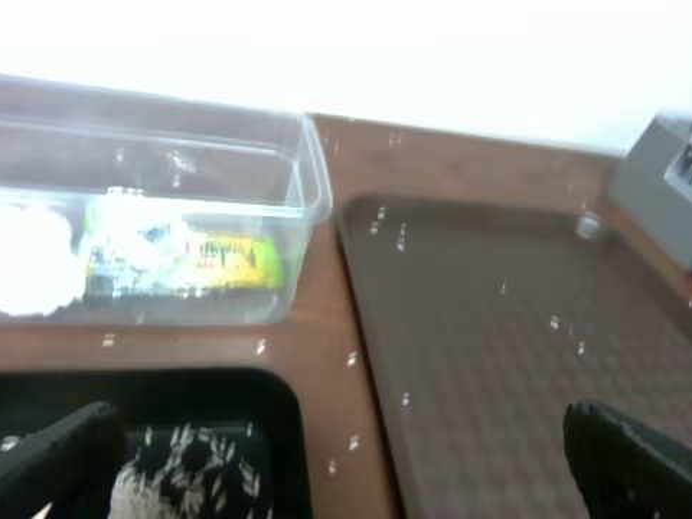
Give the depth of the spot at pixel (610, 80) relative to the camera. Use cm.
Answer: 62.6 centimetres
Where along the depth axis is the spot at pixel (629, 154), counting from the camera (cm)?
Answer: 55.0 centimetres
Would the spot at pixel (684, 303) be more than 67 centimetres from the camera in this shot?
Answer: no
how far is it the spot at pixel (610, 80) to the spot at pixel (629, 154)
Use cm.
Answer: 14.1 centimetres
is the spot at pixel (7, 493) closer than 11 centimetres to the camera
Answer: yes
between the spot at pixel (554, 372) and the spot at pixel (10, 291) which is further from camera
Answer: the spot at pixel (554, 372)
